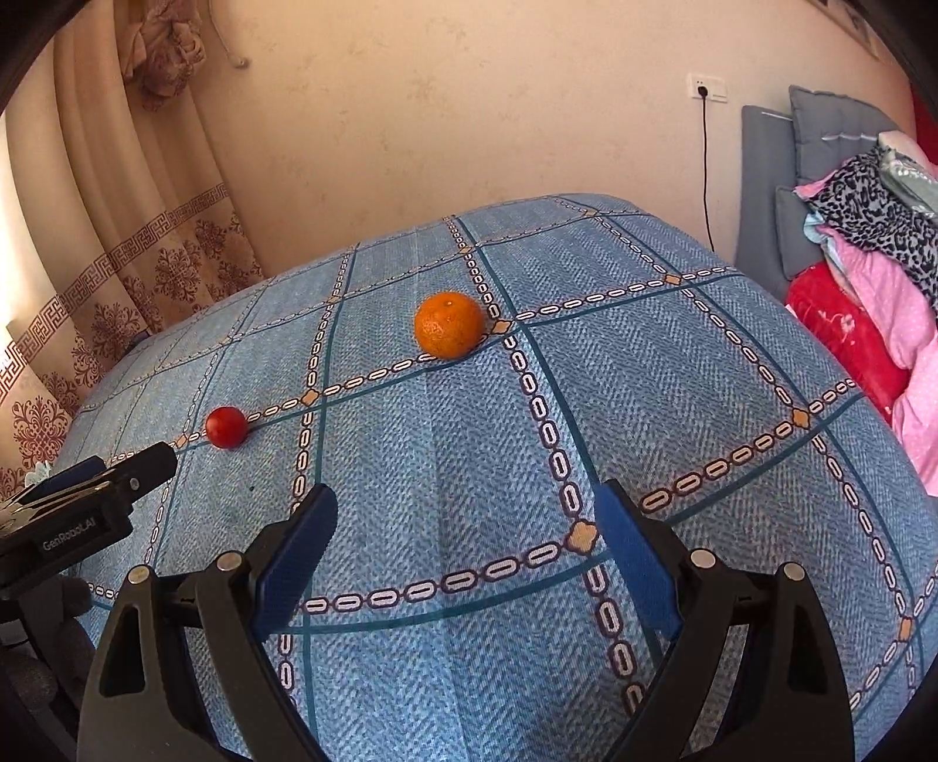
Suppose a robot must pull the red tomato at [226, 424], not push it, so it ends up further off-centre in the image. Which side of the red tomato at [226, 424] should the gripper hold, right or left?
Left
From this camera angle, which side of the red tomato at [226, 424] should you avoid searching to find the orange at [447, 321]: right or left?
Left
